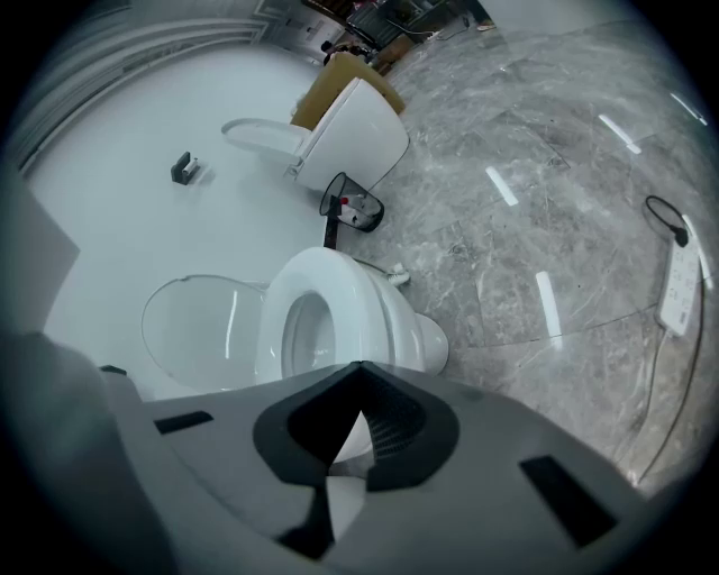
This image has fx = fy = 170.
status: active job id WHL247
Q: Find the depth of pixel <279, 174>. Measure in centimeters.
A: 106.2 centimetres
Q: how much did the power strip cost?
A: i can't tell what it cost from a photo.
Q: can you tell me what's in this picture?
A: it's a fisheye view from a gripper over a white toilet with its lid up, with a second toilet-like fixture, a small dark mesh bin and a power strip on a shiny grey marble-look floor.
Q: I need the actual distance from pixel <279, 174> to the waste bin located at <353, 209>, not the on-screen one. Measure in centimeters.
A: 76.7 centimetres
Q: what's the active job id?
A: the active job id is WHL247.
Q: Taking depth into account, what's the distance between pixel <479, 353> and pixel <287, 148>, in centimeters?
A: 125.6 centimetres
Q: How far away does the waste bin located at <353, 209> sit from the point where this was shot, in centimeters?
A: 80.6 centimetres
